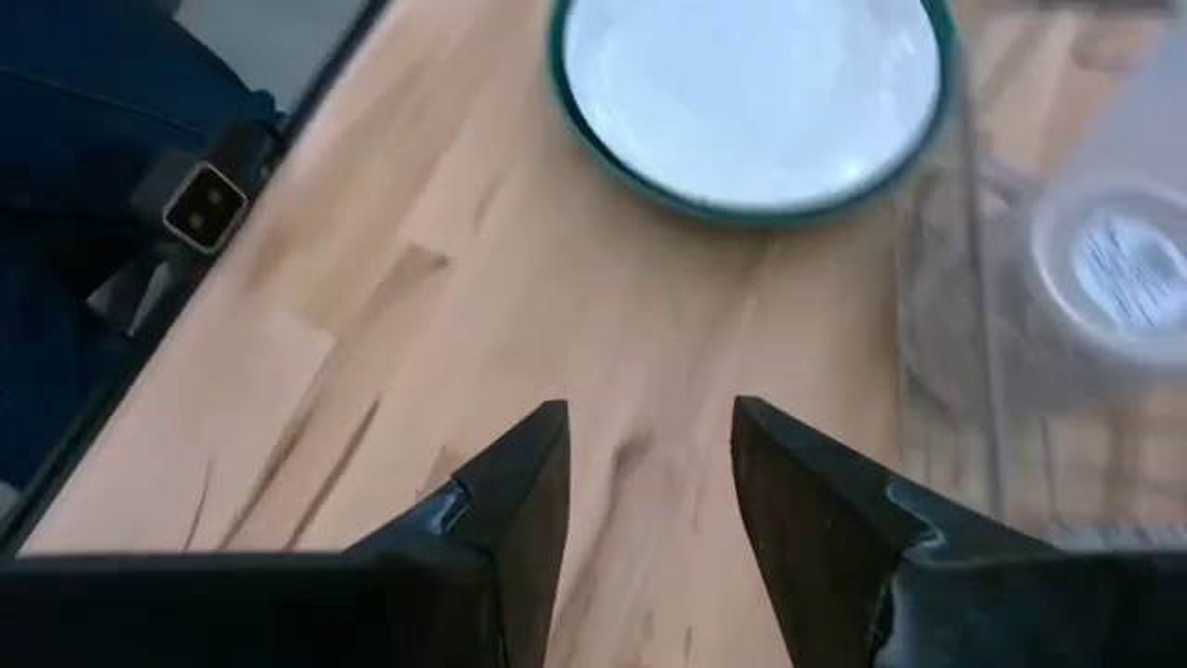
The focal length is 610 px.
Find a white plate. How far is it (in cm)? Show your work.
Pixel: (761, 101)
Opposite edges: (579, 106), (935, 106)
Size in the image = 935 − 579 = 356 px
True size ≈ 20.8 cm
Distance from the camera = focal length × true size / size in the image = 610 × 20.8 / 356 = 35.6 cm
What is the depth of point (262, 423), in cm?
35.5
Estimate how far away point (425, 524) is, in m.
0.06
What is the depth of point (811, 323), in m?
0.36
